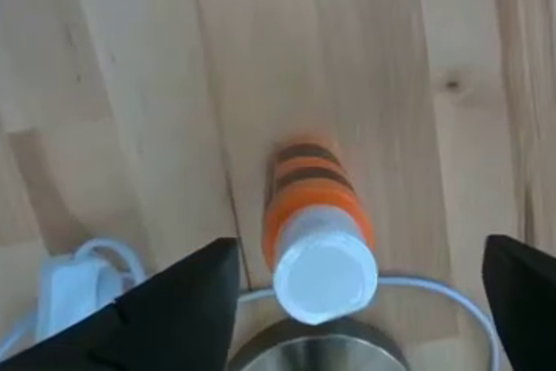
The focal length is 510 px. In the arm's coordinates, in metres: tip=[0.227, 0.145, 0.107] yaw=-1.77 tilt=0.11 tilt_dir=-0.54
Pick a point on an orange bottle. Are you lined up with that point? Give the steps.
Orange bottle: pixel (316, 225)
Where the gripper would land: (356, 202)
Gap right in the image: about -0.012 m
Gap up in the image: about -0.001 m
Image right, in the arm's axes = (cos(yaw), sin(yaw)) = (cos(-1.77), sin(-1.77)) = (-0.198, -0.980)
Image up, in the arm's axes = (-sin(yaw), cos(yaw)) = (0.980, -0.198)
Move = gap right * image right + gap up * image up = -0.012 * (-0.198, -0.980) + (-0.001) * (0.980, -0.198) = (0.001, 0.012) m
Target = tip + move = (0.227, 0.145) + (0.001, 0.012) = (0.228, 0.157) m
Distance to move = sqrt(0.001^2 + 0.012^2) = 0.012 m
Lined up (within 0.02 m)? 0.012 < 0.02, so yes
